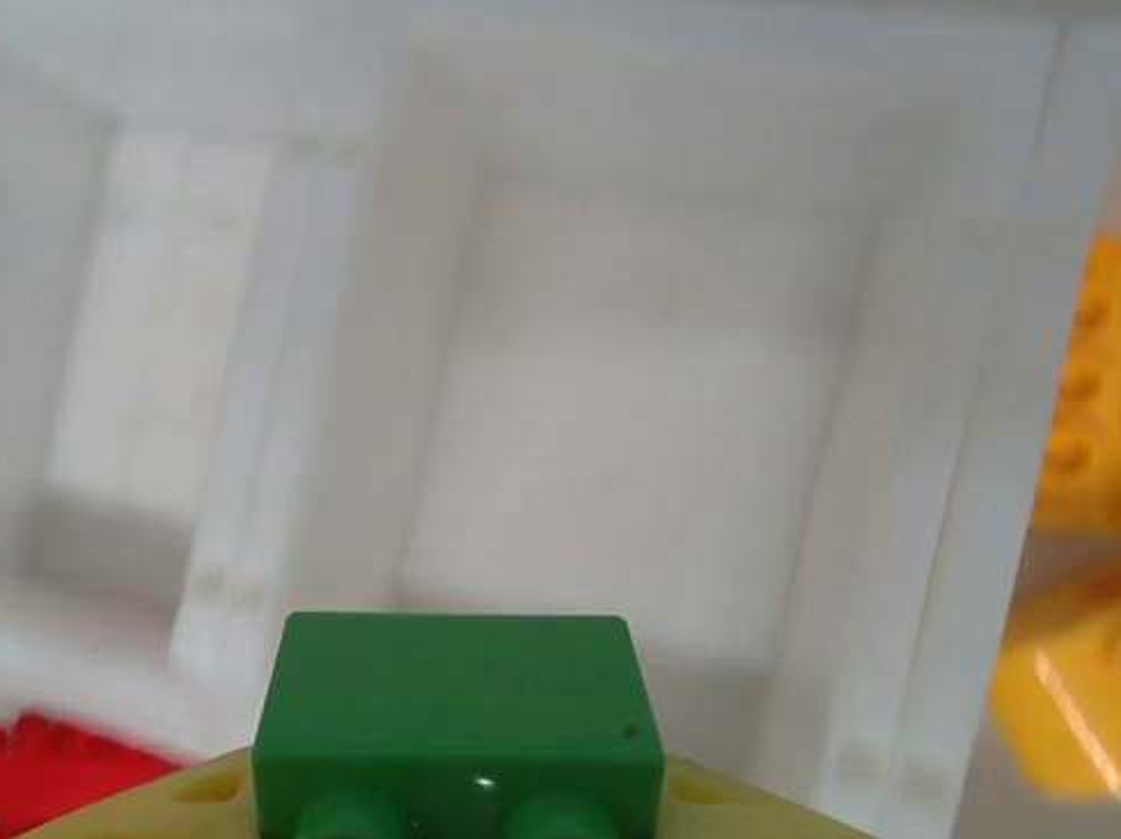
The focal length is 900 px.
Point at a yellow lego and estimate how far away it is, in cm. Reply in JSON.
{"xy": [1101, 441], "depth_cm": 19.1}
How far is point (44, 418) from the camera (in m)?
0.275
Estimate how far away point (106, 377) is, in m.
0.277
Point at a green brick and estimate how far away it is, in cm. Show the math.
Position in the image: (459, 766)
Edge pixels: (260, 819), (654, 819)
Apparent size = 654 - 260 = 394 px
Actual size ~ 3.2 cm
Depth = focal length * actual size / apparent size = 900 * 3.2 / 394 = 7.3 cm
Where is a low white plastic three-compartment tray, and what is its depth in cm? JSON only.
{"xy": [260, 292], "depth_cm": 17.9}
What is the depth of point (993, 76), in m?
0.149
